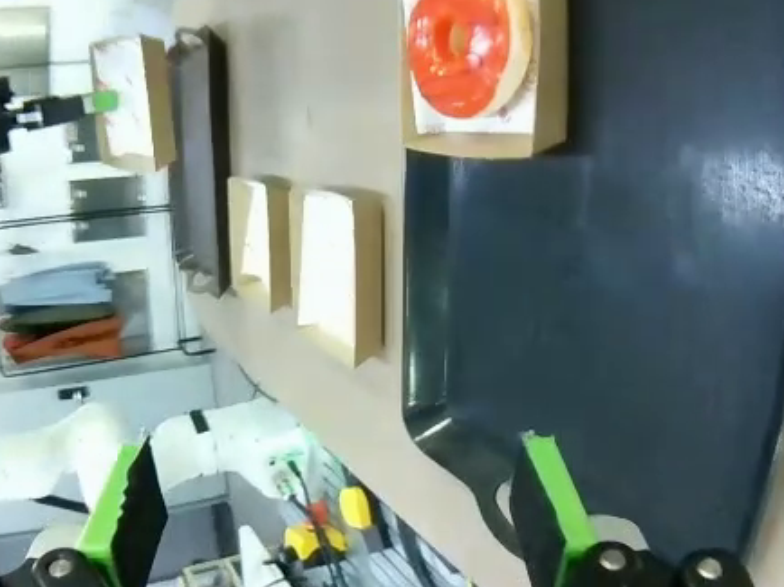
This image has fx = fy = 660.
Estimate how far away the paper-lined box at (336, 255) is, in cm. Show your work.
Actual span ≈ 15.4 cm
Edges: (336, 191), (338, 357)
Span in pixels = √((338 - 336)² + (357 - 191)²) = 166 px
Depth = focal length · actual span / span in pixels = 660 · 15.4 / 166 = 61.2 cm
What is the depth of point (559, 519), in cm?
10.0
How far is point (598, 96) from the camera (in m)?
0.310
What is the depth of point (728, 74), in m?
0.238
